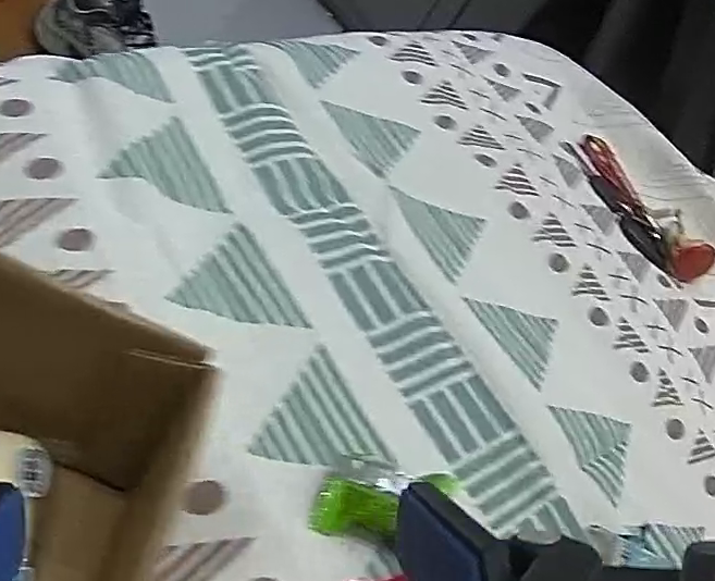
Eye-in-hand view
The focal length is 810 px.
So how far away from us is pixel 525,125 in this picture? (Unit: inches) around 25.5 in
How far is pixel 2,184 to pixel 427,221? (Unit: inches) around 10.2 in
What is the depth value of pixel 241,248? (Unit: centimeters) around 42.1 cm
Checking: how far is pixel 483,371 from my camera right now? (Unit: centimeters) around 44.8 cm
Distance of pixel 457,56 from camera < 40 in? yes
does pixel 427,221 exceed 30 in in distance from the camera no
